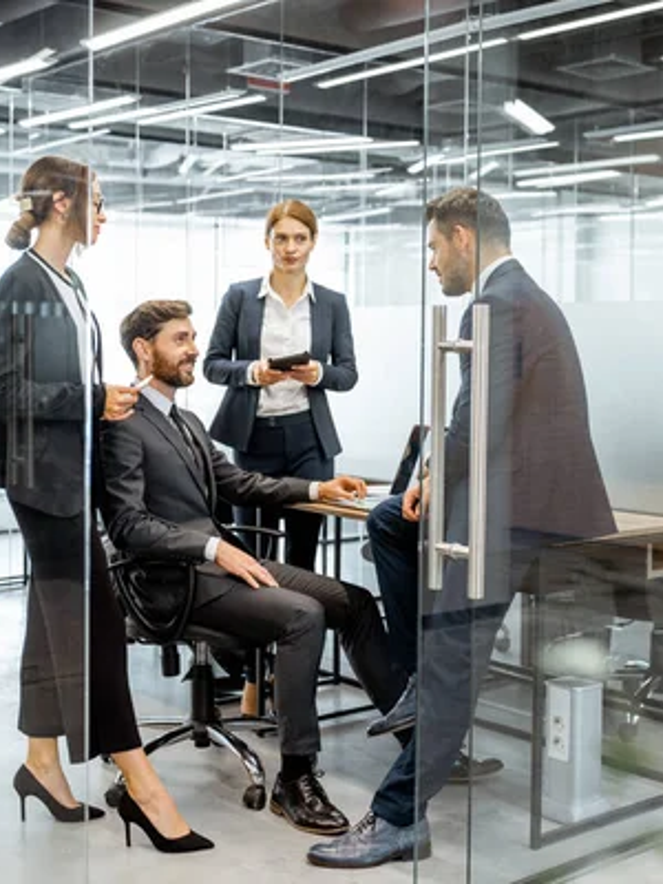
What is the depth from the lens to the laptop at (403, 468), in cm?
411.7
